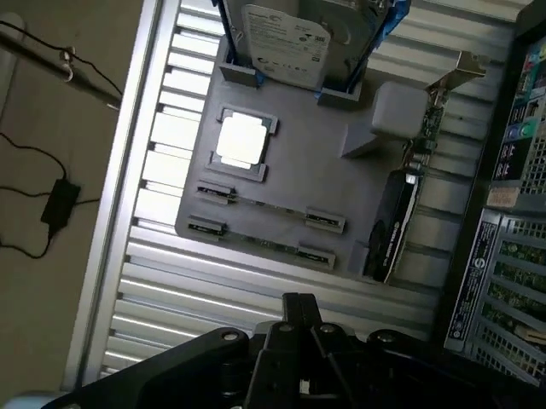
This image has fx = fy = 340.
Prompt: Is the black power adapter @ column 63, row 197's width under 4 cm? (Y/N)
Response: N

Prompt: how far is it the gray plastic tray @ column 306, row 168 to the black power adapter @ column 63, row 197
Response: 112.7 cm

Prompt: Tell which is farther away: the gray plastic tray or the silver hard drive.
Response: the gray plastic tray

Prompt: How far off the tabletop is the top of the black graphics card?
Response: 8.3 cm

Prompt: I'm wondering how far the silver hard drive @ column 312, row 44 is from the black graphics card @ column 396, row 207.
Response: 13.6 cm

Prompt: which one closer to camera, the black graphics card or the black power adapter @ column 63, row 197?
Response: the black graphics card

